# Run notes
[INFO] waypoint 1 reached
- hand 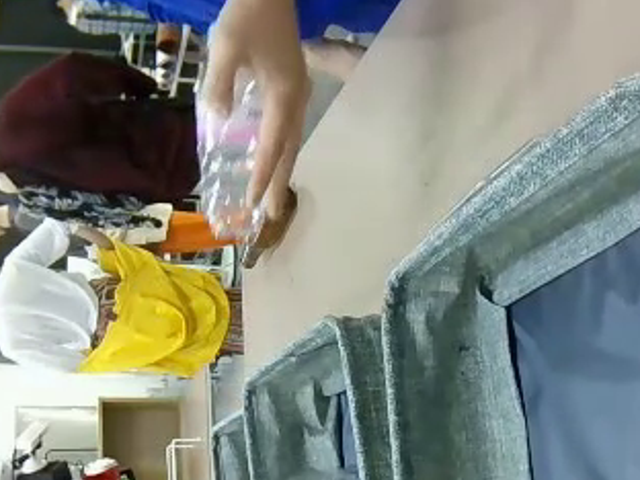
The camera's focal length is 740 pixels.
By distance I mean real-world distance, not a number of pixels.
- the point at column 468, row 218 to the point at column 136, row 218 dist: 2.10 m
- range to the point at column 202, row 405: 2.55 m
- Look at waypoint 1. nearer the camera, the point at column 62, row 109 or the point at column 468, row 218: The point at column 468, row 218
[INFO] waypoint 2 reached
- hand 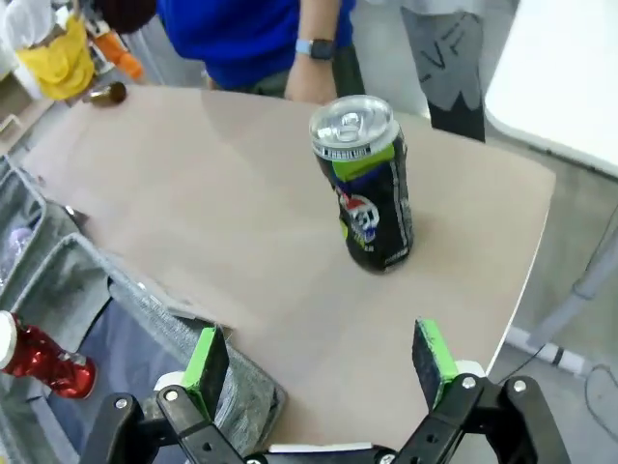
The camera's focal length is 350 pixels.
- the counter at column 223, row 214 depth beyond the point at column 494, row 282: 0.13 m
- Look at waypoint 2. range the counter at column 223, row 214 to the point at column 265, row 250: 0.08 m
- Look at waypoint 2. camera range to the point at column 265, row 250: 0.34 m
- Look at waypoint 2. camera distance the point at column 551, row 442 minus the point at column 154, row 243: -0.33 m
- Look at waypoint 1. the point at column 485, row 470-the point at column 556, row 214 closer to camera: The point at column 556, row 214
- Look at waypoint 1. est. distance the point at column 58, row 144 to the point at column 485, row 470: 1.94 m
